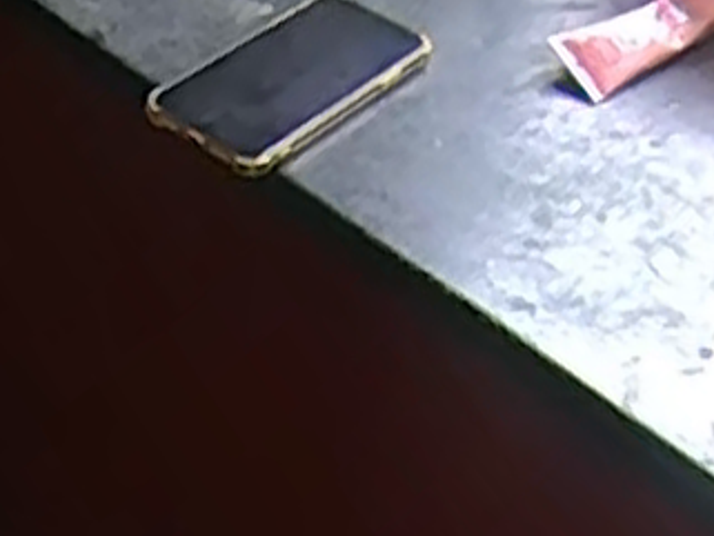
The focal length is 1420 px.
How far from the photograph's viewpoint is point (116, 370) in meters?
1.541

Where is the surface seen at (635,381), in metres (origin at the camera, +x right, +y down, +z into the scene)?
(0.117, 0.048, 0.608)

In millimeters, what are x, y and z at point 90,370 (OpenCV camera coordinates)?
(-292, 112, 1533)

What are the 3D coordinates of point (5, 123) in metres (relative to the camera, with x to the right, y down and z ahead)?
(-0.376, -0.155, 1.492)

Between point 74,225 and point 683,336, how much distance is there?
1022mm

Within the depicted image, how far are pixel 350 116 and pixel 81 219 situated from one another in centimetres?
88.3

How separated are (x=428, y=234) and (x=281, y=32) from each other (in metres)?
0.167

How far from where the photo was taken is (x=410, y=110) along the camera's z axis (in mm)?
731

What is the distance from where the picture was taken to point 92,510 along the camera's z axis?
147.2 centimetres

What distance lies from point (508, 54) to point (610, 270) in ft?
0.552

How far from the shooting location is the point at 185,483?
4.911 ft

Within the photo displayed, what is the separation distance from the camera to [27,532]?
4.754ft

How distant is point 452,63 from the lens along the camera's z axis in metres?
0.761

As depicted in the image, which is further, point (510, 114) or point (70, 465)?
point (70, 465)

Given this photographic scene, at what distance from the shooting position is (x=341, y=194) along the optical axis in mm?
676

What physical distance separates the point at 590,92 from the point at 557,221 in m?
0.107

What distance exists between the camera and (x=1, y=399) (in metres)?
1.489

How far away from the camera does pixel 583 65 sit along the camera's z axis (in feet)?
2.479

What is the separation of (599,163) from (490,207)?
2.81 inches
